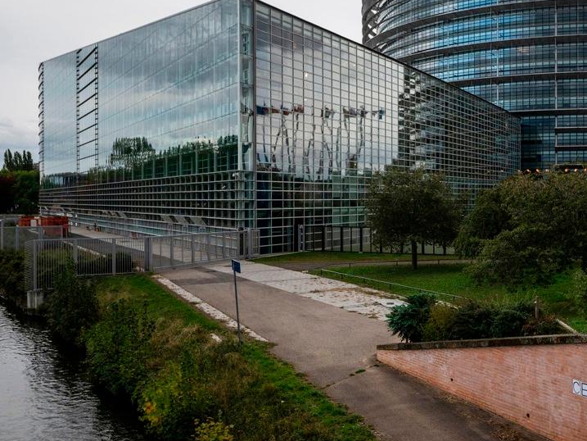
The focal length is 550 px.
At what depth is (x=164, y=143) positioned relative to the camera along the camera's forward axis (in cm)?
5248

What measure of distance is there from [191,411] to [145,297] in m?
11.4

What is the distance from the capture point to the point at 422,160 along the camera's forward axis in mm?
60062

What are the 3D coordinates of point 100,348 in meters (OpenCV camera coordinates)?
(-6.51, 4.34, 20.45)

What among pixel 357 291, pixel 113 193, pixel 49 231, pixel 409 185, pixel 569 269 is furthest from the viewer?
pixel 113 193

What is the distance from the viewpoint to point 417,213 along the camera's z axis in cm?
3192

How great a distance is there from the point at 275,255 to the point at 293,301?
18297mm

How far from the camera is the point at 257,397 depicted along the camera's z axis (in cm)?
1370

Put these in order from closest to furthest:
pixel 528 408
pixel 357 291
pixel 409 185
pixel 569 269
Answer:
pixel 528 408 < pixel 569 269 < pixel 357 291 < pixel 409 185

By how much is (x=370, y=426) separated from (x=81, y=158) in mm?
74666

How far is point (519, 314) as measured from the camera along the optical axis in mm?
12088

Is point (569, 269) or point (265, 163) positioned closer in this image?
point (569, 269)

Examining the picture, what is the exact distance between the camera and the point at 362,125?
5073 cm

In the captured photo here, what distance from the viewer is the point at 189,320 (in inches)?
827

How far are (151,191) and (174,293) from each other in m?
30.6

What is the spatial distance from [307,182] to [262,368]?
3022cm

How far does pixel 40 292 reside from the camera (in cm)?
2979

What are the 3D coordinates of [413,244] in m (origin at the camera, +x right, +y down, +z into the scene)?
(7.19, 1.43, 32.24)

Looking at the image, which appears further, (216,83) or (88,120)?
(88,120)

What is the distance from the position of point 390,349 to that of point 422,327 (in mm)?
1136

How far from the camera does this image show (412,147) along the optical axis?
2285 inches

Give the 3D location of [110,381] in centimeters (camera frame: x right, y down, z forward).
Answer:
(-567, 505, 1891)

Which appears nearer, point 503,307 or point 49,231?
point 503,307
